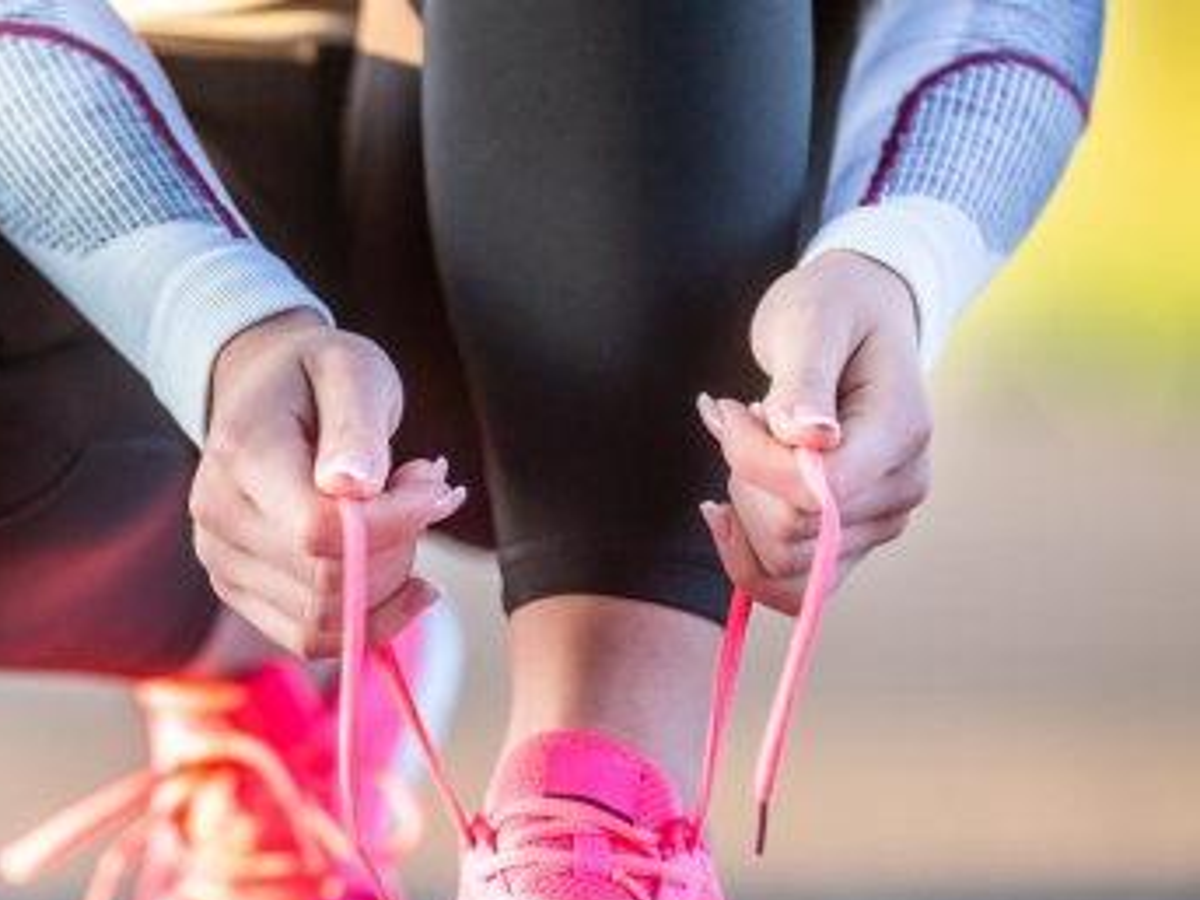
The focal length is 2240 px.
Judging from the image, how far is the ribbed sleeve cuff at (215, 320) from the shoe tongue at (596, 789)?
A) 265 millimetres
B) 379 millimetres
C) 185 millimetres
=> C)
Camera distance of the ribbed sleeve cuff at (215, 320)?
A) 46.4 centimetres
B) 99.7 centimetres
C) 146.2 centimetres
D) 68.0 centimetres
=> D)
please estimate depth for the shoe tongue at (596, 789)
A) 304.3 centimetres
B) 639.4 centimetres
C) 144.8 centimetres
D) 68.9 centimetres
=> D)
